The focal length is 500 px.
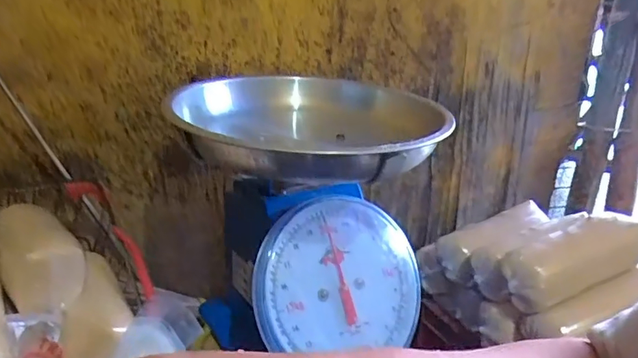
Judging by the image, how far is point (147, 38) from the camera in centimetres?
62.4

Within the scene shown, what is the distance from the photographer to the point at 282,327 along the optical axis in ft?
1.74

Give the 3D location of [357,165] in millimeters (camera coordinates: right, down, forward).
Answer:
(35, -13, 444)

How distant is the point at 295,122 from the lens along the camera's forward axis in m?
0.69

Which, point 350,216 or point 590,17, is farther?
point 590,17

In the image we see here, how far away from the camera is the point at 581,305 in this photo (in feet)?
2.12

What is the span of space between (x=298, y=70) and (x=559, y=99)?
2.100 feet

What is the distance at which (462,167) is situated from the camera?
3.284ft

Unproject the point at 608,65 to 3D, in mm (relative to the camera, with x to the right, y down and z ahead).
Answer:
(679, -267, 1132)

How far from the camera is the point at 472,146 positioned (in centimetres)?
98.7

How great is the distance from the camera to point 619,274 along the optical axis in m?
0.64

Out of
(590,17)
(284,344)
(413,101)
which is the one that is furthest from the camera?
(590,17)

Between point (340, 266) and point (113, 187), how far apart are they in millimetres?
335

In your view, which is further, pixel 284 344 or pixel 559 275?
pixel 559 275

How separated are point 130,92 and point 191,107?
11.1cm

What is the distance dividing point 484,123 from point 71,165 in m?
0.73

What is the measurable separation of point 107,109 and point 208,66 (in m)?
0.14

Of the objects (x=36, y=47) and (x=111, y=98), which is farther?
(x=111, y=98)

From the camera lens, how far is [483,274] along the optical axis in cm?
68.3

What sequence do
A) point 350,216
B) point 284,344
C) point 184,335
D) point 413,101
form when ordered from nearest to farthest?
point 184,335 → point 284,344 → point 350,216 → point 413,101

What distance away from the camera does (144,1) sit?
60.1cm

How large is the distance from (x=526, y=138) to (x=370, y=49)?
19.28 inches

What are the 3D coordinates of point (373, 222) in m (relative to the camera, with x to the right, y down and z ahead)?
(0.068, 0.054, 0.612)
